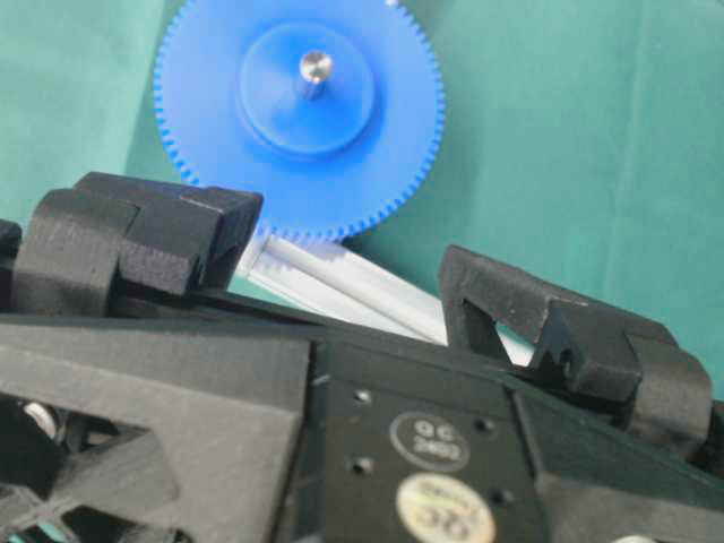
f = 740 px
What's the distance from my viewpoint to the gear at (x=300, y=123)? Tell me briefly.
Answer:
The gear at (x=300, y=123) is at a depth of 11.0 inches.
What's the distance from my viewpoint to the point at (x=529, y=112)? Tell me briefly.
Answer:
The point at (x=529, y=112) is at a depth of 14.0 inches.
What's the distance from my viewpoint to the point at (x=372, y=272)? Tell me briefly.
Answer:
The point at (x=372, y=272) is at a depth of 12.0 inches.
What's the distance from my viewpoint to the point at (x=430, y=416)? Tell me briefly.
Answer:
The point at (x=430, y=416) is at a depth of 3.5 inches.
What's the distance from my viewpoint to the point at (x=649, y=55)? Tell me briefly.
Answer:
The point at (x=649, y=55) is at a depth of 14.2 inches.
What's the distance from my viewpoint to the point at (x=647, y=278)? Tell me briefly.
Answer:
The point at (x=647, y=278) is at a depth of 13.7 inches.
